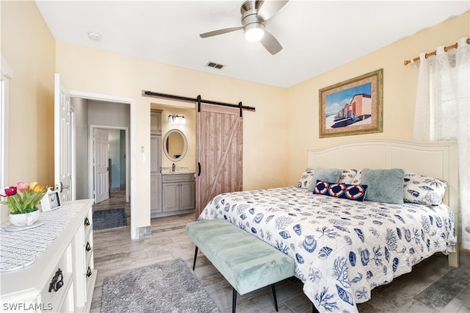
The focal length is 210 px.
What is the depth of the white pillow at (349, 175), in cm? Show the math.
Endpoints: (338, 182), (357, 170)
Real size ~ 31.7 cm
Size in the image = sqrt((357 - 338)**2 + (182 - 170)**2) = 22 px
Distance from the camera = focal length * real size / size in the image = 210 * 31.7 / 22 = 302.6 cm
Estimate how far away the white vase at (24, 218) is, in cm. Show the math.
Endpoints: (9, 221), (39, 216)
Real size ~ 18.0 cm
Size in the image = sqrt((39 - 9)**2 + (221 - 216)**2) = 30 px
Distance from the camera = focal length * real size / size in the image = 210 * 18.0 / 30 = 126.0 cm
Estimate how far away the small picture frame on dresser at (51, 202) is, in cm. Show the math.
Endpoints: (48, 189), (48, 211)
Real size ~ 16.8 cm
Size in the image = 211 - 189 = 22 px
Distance from the camera = focal length * real size / size in the image = 210 * 16.8 / 22 = 160.4 cm
